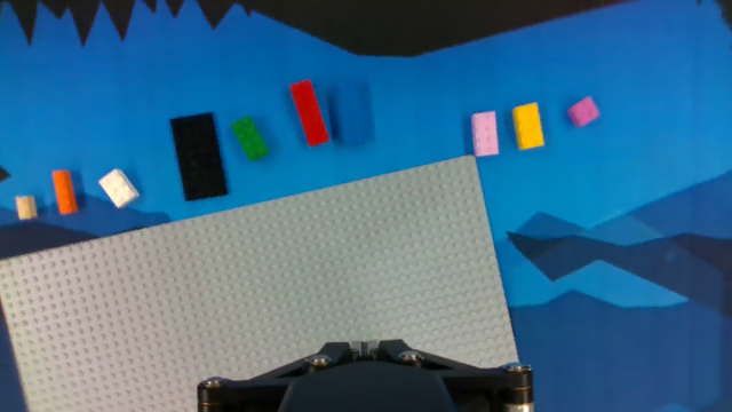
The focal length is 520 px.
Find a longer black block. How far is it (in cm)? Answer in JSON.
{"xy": [196, 155], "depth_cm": 40.3}
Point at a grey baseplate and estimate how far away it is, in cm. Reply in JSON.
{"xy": [286, 263], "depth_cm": 40.4}
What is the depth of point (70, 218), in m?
0.400
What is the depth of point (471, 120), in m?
0.411
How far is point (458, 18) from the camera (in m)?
0.415
